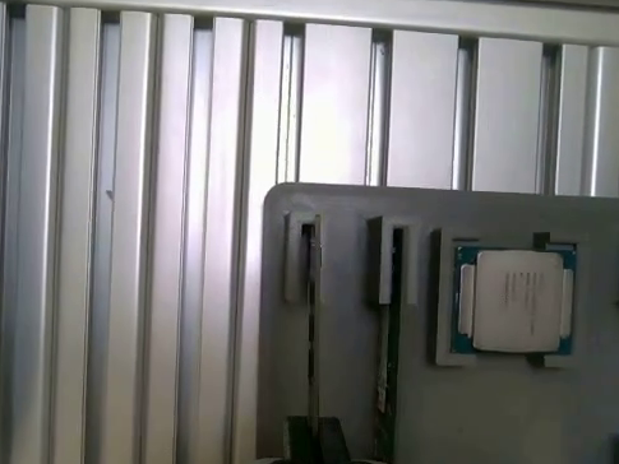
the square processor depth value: 205 millimetres.
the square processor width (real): 50 millimetres.
